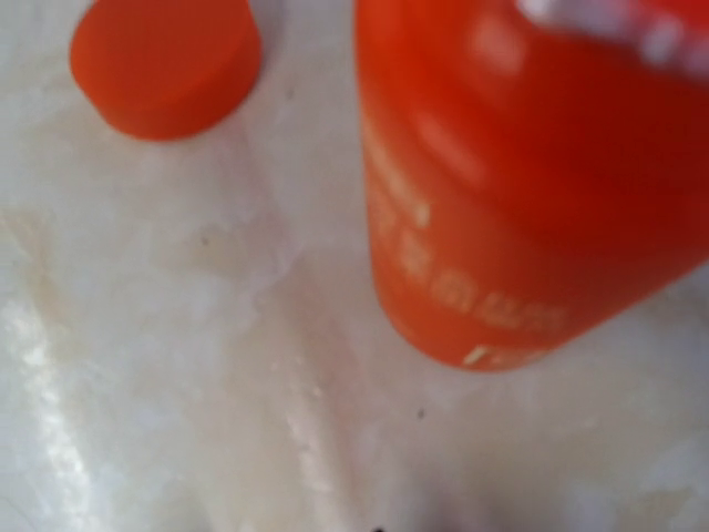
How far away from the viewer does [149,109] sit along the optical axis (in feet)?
0.439

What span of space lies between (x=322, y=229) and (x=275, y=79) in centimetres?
4.8

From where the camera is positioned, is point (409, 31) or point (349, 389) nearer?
point (409, 31)

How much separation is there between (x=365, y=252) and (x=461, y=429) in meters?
0.048

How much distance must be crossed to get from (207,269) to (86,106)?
0.066m

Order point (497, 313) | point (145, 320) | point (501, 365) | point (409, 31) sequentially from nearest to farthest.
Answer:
point (409, 31) < point (497, 313) < point (501, 365) < point (145, 320)

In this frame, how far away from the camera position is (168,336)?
0.134 meters

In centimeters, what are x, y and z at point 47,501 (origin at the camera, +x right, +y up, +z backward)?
(-7.5, -5.8, -12.4)

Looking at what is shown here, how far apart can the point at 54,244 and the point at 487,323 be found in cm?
11.9

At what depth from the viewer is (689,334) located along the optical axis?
127 millimetres

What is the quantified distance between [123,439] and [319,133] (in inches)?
3.62

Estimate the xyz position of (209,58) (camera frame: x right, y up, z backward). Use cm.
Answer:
(-3.5, 5.2, -13.5)

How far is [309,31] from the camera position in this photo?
15.7 cm

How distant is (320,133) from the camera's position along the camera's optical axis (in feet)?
0.483

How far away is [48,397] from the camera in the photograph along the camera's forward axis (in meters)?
0.131

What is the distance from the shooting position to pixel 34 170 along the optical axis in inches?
5.91

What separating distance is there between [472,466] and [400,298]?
4.8 centimetres

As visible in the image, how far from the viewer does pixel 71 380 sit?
5.20 inches

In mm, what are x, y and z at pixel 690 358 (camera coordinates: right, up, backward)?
(84, -23, -125)

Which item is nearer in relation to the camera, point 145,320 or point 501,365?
point 501,365

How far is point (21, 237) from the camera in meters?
0.144

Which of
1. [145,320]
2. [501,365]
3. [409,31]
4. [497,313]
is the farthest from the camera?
[145,320]
